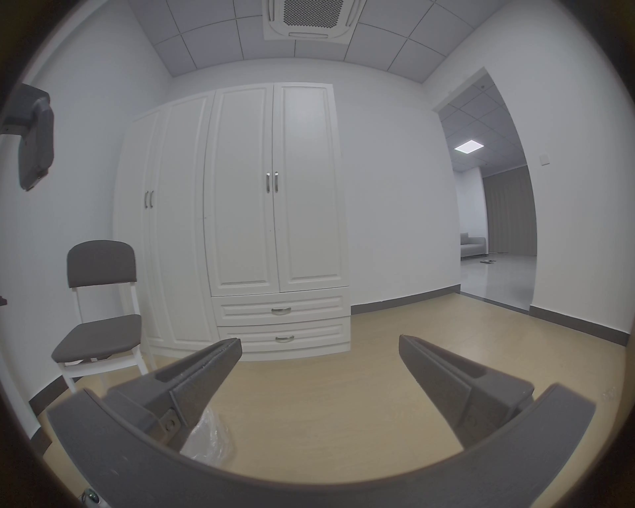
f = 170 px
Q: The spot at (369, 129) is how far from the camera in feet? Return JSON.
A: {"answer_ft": 5}
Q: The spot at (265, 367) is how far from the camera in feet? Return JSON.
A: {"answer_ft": 3}
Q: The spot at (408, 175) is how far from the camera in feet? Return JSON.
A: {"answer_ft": 5}
